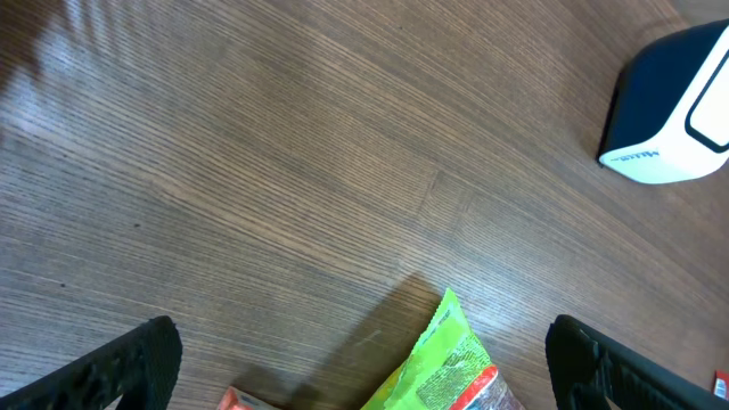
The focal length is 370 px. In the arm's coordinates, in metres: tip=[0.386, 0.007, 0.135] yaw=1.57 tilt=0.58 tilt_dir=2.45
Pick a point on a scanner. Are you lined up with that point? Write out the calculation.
Scanner: pixel (672, 108)
Where the gripper would land: (273, 254)
Offset right in the picture: about 0.295 m
Offset up in the picture: about 0.106 m
Picture right, in the arm's axes = (cos(yaw), sin(yaw)) = (cos(1.57), sin(1.57)) = (0.001, 1.000)
Picture up, in the arm's axes = (-sin(yaw), cos(yaw)) = (-1.000, 0.001)
Move = offset right * picture right + offset up * picture up = 0.295 * (0.001, 1.000) + 0.106 * (-1.000, 0.001) = (-0.106, 0.295) m
Target = tip + move = (0.386, 0.007) + (-0.106, 0.295) = (0.280, 0.302) m
Distance to move = sqrt((-0.106)^2 + 0.295^2) = 0.313 m
Lined up (within 0.02 m)? 0.313 >= 0.02, so no
